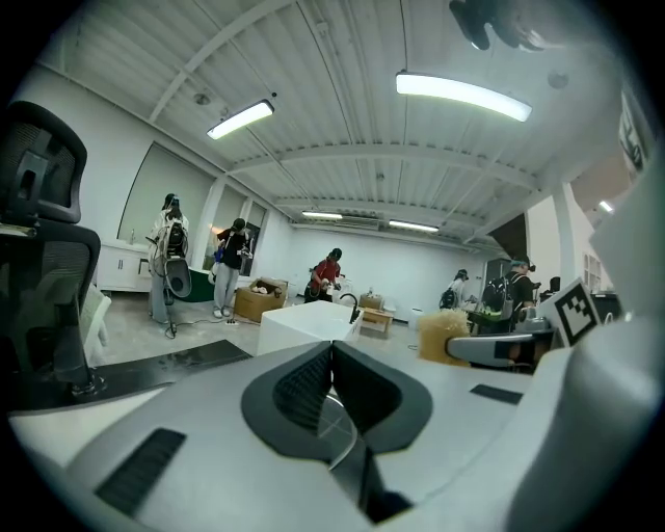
**Which one is more distant from the lens: the point at [309, 189] or the point at [413, 346]?**
point at [309, 189]

**How far away from the viewer does the point at [400, 325] sit in m?**
3.9

**Tell me by how much the point at [236, 195] is farther from the camera than the point at [416, 137]. Measure in m.**
1.9

